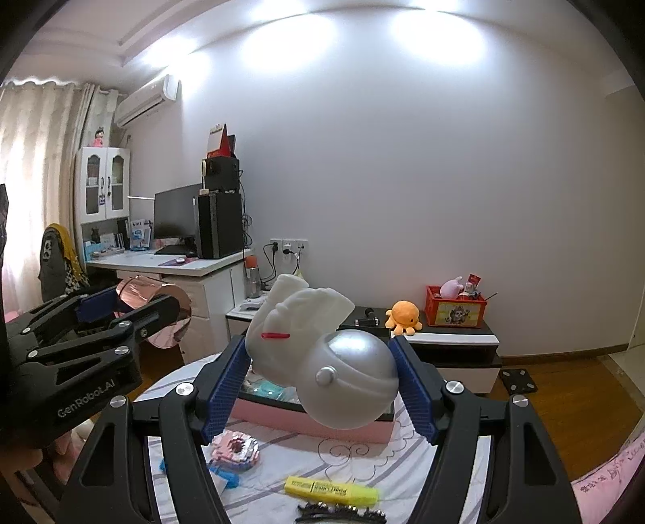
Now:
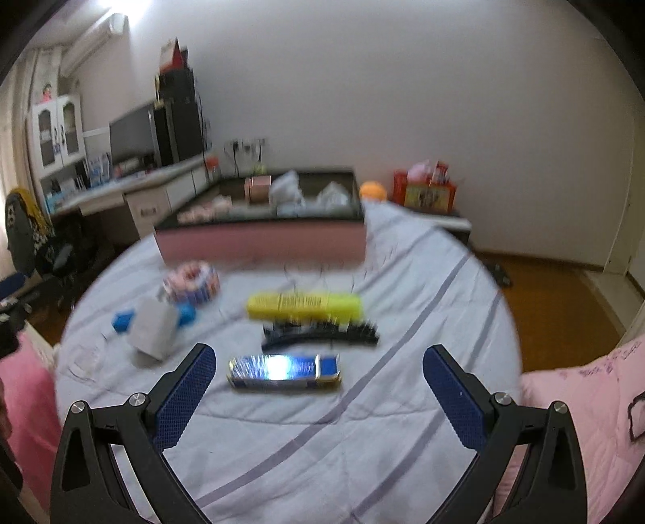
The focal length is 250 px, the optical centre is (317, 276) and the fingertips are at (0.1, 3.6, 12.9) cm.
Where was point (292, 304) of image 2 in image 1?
[322, 489]
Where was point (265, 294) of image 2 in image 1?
[300, 478]
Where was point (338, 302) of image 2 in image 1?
[359, 491]
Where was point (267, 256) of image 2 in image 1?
[304, 434]
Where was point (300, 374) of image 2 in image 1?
out of view
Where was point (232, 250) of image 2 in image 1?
[273, 423]
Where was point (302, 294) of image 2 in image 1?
[331, 484]
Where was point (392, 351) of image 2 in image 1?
out of view
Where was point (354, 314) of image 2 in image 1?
[371, 503]
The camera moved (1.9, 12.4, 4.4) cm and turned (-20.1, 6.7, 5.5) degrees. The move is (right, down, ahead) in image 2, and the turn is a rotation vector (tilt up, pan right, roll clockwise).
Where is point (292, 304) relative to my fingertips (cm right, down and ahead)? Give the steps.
In image 1: (322, 489)
Lens distortion: too large to triangulate
Depth: about 21.3 cm
Right of the camera = (x - centre x) * depth / focal length = (292 - 317) * 21.3 / 250 = -2.1 cm
Down from the camera = (y - centre y) * depth / focal length = (304 - 276) * 21.3 / 250 = 2.4 cm
From the fingertips = (right, down, depth) - fingertips = (-2.1, 2.4, 21.3) - (0.1, 3.6, 12.9) = (-2.2, -1.2, 8.4) cm
Between the fingers? no
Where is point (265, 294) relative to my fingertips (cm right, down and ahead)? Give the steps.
In image 1: (300, 478)
Lens distortion: too large to triangulate
Depth: about 22.7 cm
Right of the camera = (x - centre x) * depth / focal length = (265 - 317) * 22.7 / 250 = -4.7 cm
Down from the camera = (y - centre y) * depth / focal length = (294 - 276) * 22.7 / 250 = 1.6 cm
From the fingertips = (right, down, depth) - fingertips = (-4.7, 1.6, 22.7) - (0.1, 3.6, 12.9) = (-4.8, -2.0, 9.8) cm
Between the fingers? no
